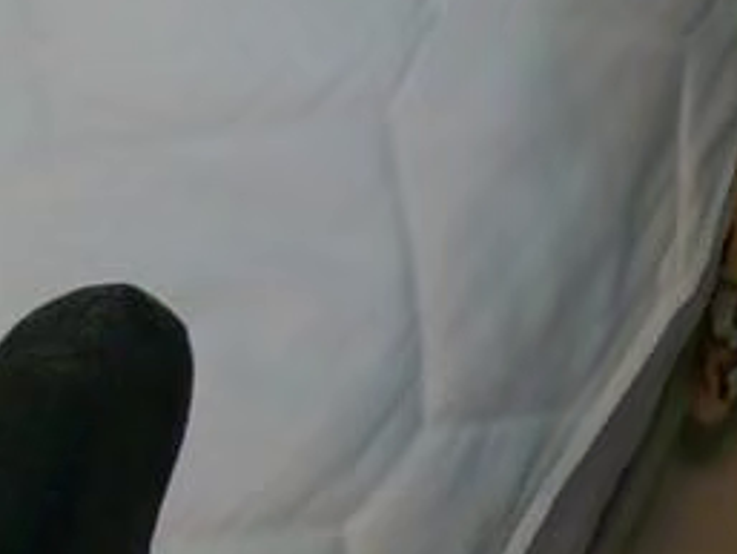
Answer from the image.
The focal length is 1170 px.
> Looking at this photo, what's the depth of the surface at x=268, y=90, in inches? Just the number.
12.9
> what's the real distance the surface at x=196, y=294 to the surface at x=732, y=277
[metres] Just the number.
0.359
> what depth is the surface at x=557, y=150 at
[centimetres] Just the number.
34.1
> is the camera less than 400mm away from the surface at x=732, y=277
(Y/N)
N
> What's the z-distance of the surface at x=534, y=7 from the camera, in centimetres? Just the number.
34.7
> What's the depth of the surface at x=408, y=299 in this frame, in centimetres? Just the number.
31.4
